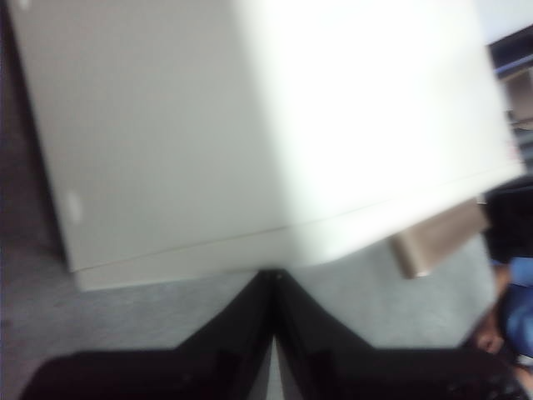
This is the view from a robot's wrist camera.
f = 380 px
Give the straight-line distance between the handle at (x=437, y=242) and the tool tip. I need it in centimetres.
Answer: 11.5 cm
